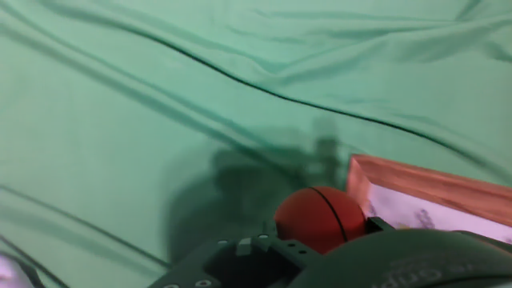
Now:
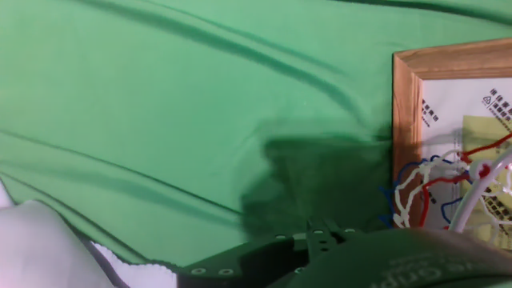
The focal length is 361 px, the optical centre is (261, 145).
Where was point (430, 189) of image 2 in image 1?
hidden
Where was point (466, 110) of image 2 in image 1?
[401, 218]
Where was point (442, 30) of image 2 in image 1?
[392, 141]
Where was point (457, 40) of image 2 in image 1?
[402, 151]
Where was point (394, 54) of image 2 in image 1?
[352, 155]
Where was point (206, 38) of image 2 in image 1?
[195, 116]
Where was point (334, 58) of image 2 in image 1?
[302, 150]
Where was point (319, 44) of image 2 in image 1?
[291, 137]
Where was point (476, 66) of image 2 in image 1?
[413, 187]
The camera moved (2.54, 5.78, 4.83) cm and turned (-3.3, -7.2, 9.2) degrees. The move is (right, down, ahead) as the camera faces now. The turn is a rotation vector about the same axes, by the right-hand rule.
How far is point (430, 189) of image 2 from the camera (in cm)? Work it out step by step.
Match in image 1: hidden, so can't triangulate
Estimated depth ≈ 35.4 cm
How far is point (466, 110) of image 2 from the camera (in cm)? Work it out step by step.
Match in image 1: (401, 218)
Lens distortion: small
Corrected for the turn = (401, 218) rotated by (3.3, 7.2, -9.2) degrees = (464, 172)
Disparity in y = 172 - 110 = 62 px
Pixels from centre = 172 - 145 = 27 px
Depth = (focal length × move down - pixels from centre × move ahead) / disparity = (361 × 5.78 - 27 × 4.83) / 62 = (2086.58 - 130.41) / 62 = 1956.17 / 62 = 31.6 cm
